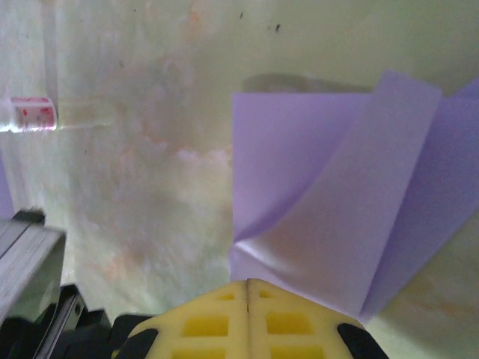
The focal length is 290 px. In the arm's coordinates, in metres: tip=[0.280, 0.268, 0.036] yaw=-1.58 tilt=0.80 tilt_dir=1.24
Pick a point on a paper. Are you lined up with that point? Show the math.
Paper: at (353, 185)
Where the gripper would land if lowered straight down: (287, 268)
Gap right in the image: about 0.024 m
Gap up in the image: about 0.035 m
Image right, in the arm's axes = (cos(yaw), sin(yaw)) = (cos(-1.58), sin(-1.58)) = (-0.009, -1.000)
Image up, in the arm's axes = (-sin(yaw), cos(yaw)) = (1.000, -0.009)
Move = gap right * image right + gap up * image up = 0.024 * (-0.009, -1.000) + 0.035 * (1.000, -0.009) = (0.035, -0.024) m
Goal = tip + move = (0.280, 0.268) + (0.035, -0.024) = (0.315, 0.244) m
Distance to move = sqrt(0.035^2 + (-0.024)^2) = 0.042 m
Lined up (within 0.02 m)? 0.042 >= 0.02, so no
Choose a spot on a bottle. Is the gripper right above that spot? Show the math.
Bottle: at (22, 114)
Where the gripper would land if lowered straight down: (287, 268)
Gap right in the image: about -0.241 m
Gap up in the image: about 0.065 m
Image right, in the arm's axes = (cos(yaw), sin(yaw)) = (cos(-1.58), sin(-1.58)) = (-0.009, -1.000)
Image up, in the arm's axes = (-sin(yaw), cos(yaw)) = (1.000, -0.009)
Move = gap right * image right + gap up * image up = -0.241 * (-0.009, -1.000) + 0.065 * (1.000, -0.009) = (0.067, 0.240) m
Goal = tip + move = (0.280, 0.268) + (0.067, 0.240) = (0.347, 0.508) m
Distance to move = sqrt(0.067^2 + 0.240^2) = 0.249 m
Lined up (within 0.02 m)? 0.249 >= 0.02, so no
